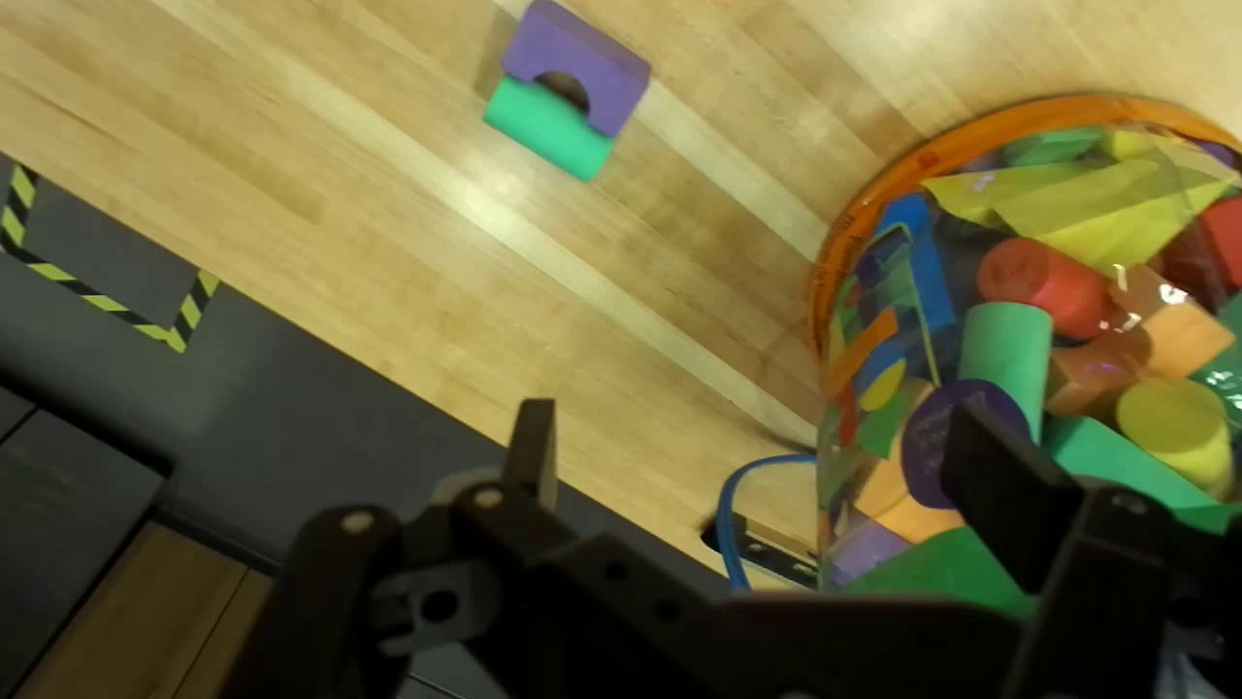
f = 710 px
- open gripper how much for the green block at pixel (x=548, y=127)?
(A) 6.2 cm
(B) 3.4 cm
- (B)
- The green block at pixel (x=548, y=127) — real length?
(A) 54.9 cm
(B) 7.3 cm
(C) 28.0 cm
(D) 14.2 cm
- (B)
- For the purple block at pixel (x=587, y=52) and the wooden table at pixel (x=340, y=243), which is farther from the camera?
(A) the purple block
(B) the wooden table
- (B)
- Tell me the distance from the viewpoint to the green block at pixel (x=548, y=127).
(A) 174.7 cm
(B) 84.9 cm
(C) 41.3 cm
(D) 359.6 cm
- (C)
